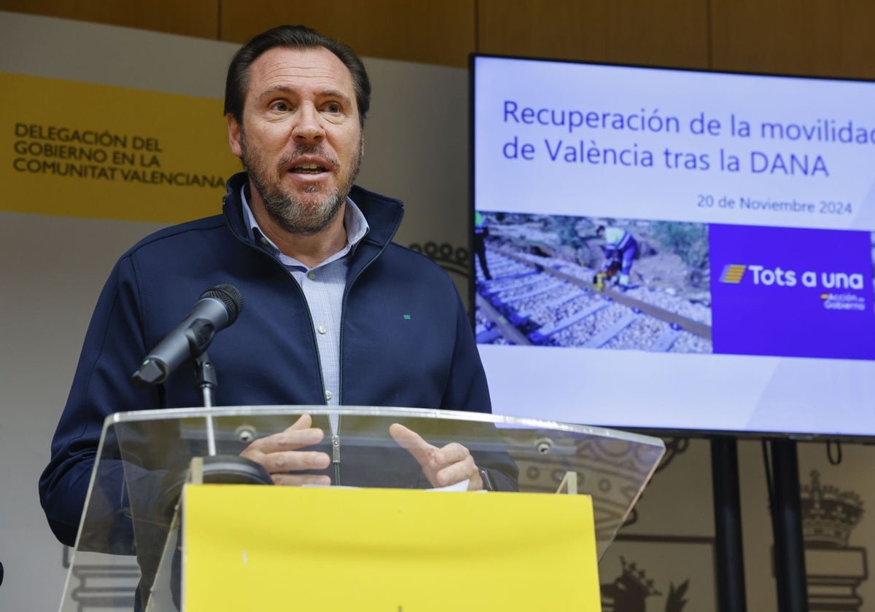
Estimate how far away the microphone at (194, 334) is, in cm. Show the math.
Edge pixels: (236, 289), (145, 384)
True size across the view: about 10.2 cm
Apparent size = sqrt((236 - 145)^2 + (384 - 289)^2) = 132 px
Focal length: about 2800 px
Distance from the camera = focal length * true size / apparent size = 2800 * 10.2 / 132 = 216.4 cm
